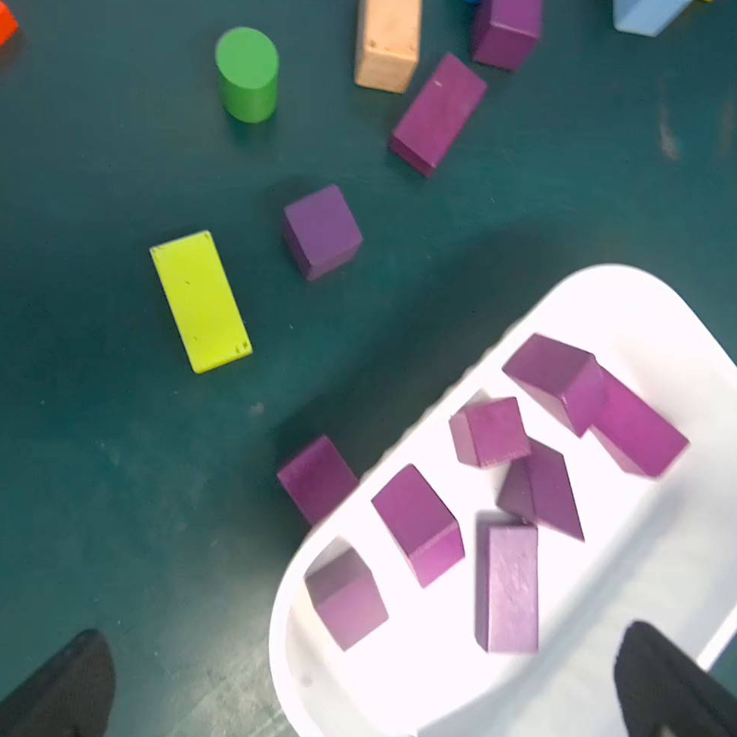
The alignment correction needed for the stray bricks at (437,113) in the gripper's frame is 42 millimetres right and 70 millimetres up.
Relative to the gripper, the lone brick at (317,478) is on the left.
To point right at the green cylinder at (247,75), the image-frame shift for the gripper is up.
The left-right offset of the green cylinder at (247,75) with respect to the end effector is 55 millimetres left.
Taken left-right from the claw, the bin at (666,565) is located 165 millimetres right.
For the fingertips to be even with the bin at (666,565), the arm must advance 133 millimetres.
